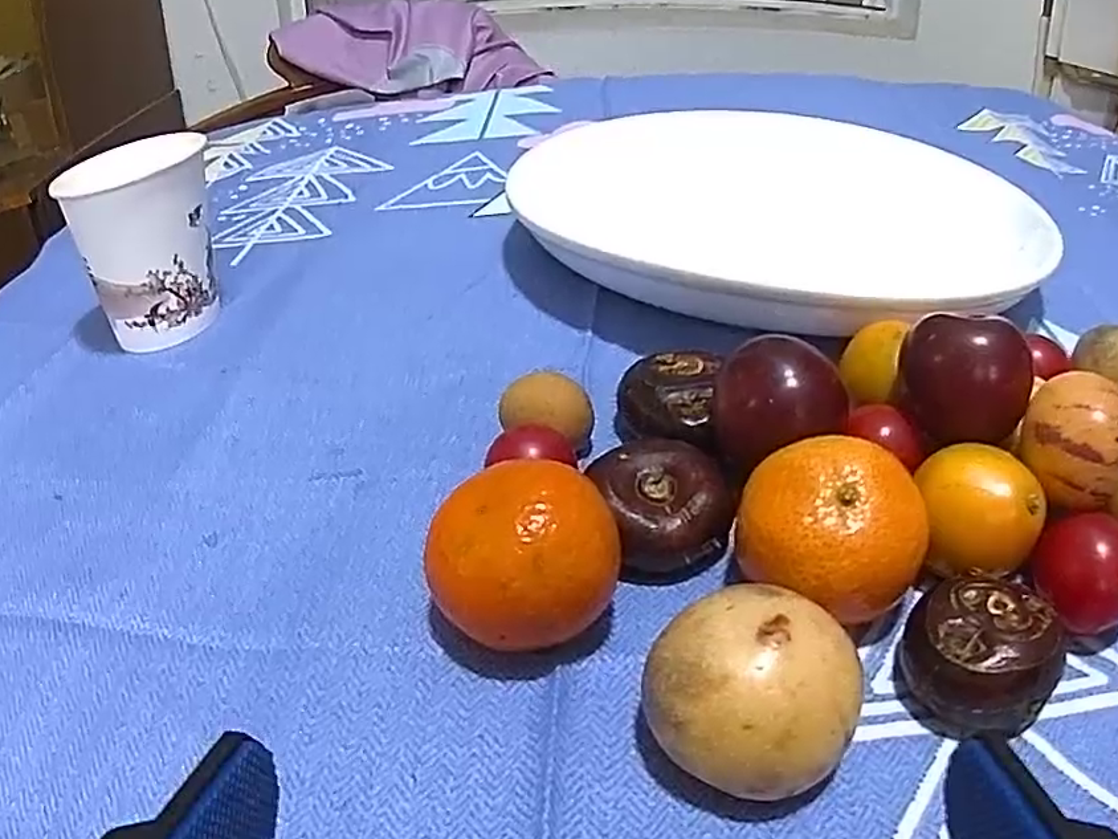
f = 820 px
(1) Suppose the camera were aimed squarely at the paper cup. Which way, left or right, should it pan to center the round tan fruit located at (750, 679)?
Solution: Right
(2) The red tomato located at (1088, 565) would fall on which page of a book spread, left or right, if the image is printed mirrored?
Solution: Left
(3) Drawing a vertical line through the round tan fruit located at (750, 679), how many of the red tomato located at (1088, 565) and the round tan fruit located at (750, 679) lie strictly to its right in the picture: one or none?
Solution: One
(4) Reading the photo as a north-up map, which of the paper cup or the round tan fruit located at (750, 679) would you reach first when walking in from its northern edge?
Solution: The paper cup
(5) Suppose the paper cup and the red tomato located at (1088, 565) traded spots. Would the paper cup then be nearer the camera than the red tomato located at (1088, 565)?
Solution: Yes
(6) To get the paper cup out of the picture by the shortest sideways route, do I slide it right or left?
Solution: Left
